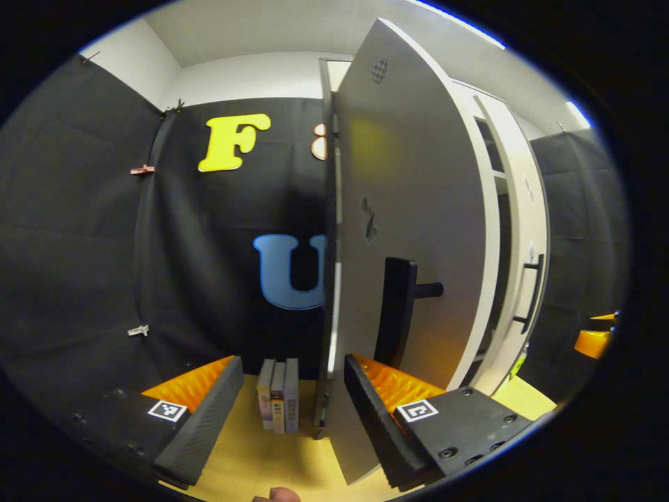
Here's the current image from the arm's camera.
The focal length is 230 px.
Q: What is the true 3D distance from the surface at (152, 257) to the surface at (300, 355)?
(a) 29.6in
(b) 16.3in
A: a
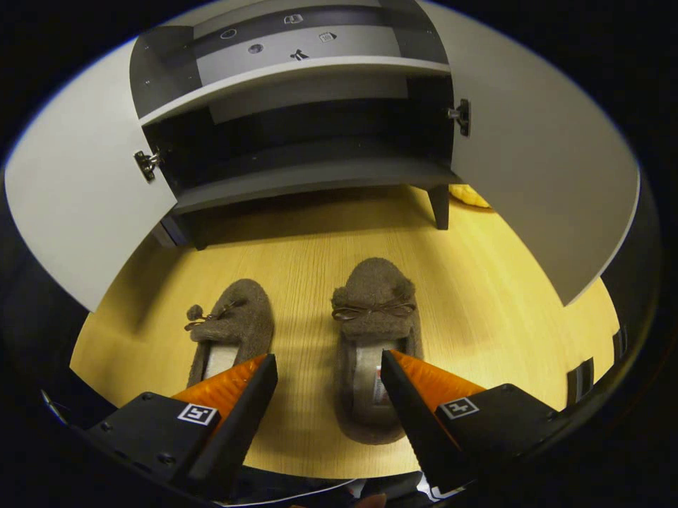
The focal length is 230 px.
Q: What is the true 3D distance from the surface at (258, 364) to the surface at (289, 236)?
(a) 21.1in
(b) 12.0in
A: b
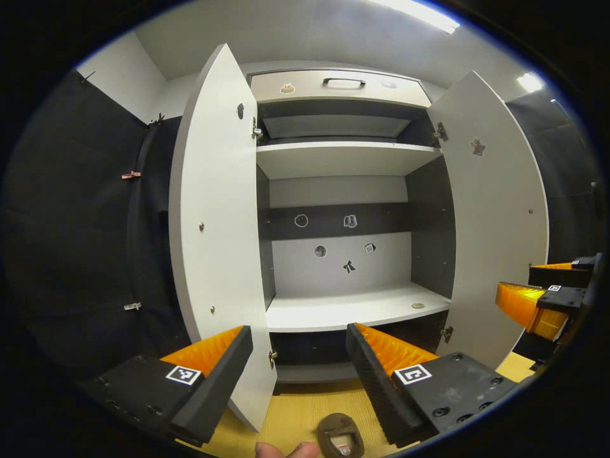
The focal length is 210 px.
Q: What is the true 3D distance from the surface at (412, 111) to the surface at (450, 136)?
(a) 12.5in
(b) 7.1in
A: b
